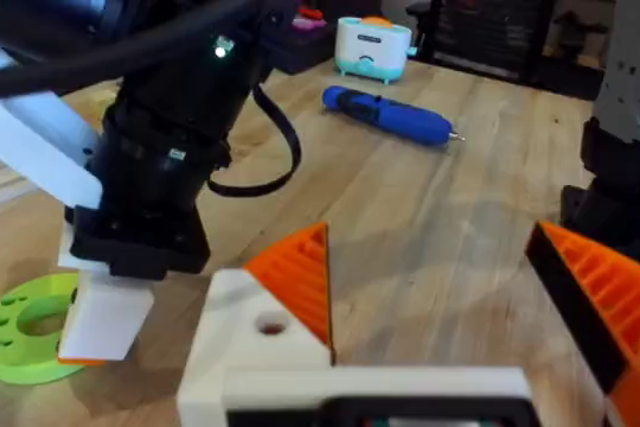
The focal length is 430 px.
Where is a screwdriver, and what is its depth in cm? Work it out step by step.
Pixel: (392, 114)
Edges: (385, 131), (395, 101)
Apparent size = √((395 - 385)² + (131 - 101)²) = 32 px
Real size ≈ 4.5 cm
Distance from the camera = focal length · real size / apparent size = 430 · 4.5 / 32 = 60.5 cm
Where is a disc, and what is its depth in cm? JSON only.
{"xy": [19, 345], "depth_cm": 28.8}
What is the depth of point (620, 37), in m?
0.333
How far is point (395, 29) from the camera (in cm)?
76.1
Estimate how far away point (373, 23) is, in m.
0.775
